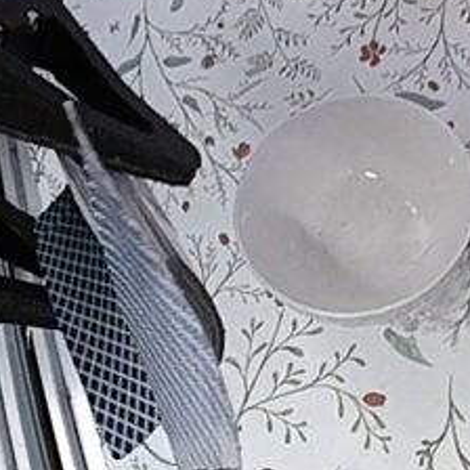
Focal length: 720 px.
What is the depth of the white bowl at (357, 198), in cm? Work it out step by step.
True size ~ 11.4 cm
Edge pixels: (258, 273), (457, 141)
Size in the image = sqrt((457 - 258)**2 + (273 - 141)**2) = 239 px
Depth = focal length * true size / size in the image = 720 * 11.4 / 239 = 34.3 cm
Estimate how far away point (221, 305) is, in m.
0.398
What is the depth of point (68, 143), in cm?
17.3
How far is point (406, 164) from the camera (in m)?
0.361
